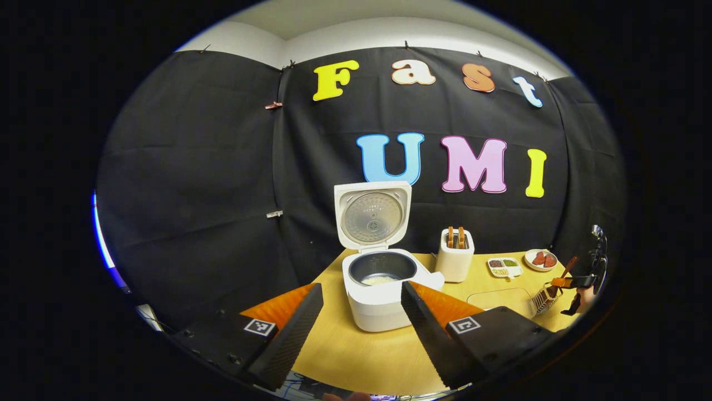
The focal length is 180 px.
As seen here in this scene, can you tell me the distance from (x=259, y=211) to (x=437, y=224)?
3.071 feet

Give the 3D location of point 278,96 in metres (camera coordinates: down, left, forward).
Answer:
(-0.808, 0.522, 0.883)

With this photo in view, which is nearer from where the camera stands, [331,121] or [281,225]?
[331,121]

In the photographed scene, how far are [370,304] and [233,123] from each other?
101.9 cm

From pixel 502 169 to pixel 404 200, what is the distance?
569 mm

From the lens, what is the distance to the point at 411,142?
2.553 ft

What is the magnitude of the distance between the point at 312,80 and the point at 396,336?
1.40 m

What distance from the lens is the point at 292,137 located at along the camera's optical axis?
3.039ft

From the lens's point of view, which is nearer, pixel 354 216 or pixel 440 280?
pixel 440 280

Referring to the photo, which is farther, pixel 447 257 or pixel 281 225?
pixel 281 225

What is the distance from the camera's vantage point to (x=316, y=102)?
0.85 m

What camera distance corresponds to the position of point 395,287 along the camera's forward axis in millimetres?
352

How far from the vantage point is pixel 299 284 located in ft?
3.32

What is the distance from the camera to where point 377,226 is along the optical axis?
0.59 meters

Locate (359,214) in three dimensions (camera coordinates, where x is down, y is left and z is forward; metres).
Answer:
(0.035, -0.005, 0.552)

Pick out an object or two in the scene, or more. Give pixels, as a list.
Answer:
- chopstick holder [545,298]

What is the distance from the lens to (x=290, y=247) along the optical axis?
1.01 meters

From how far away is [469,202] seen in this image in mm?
731
